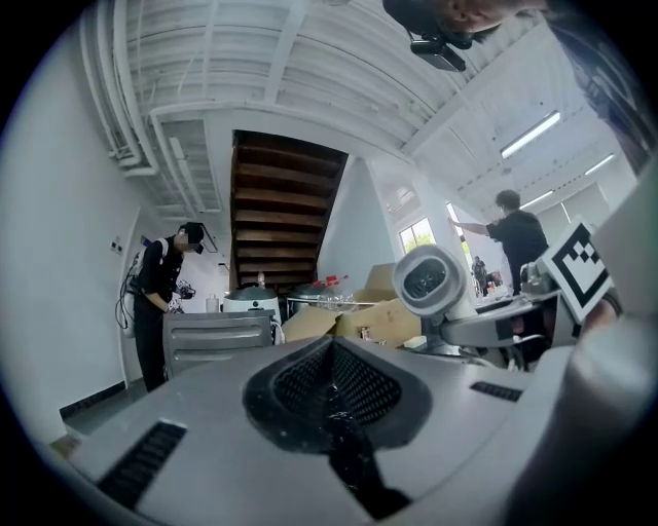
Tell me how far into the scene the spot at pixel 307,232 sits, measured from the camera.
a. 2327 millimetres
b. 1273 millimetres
a
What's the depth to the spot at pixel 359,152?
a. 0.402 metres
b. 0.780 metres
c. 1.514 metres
c
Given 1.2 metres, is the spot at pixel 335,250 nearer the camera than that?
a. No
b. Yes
a
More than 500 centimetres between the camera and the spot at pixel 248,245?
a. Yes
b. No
b
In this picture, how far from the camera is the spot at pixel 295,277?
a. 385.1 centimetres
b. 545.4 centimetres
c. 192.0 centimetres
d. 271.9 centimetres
d
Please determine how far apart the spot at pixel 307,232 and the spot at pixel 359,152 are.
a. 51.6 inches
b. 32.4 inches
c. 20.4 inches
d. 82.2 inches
a
